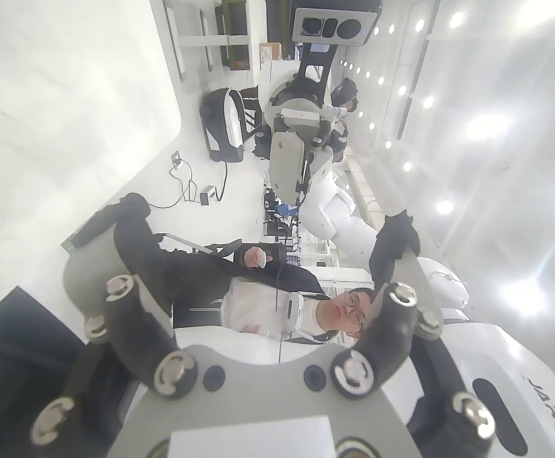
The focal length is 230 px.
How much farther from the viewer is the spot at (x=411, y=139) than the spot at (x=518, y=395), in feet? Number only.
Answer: 15
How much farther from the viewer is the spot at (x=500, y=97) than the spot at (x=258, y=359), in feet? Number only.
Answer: 9
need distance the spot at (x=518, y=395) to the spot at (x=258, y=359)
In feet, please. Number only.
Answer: 1
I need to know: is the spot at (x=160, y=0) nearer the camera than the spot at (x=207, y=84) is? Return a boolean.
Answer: true
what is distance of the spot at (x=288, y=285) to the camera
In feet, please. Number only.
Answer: 4
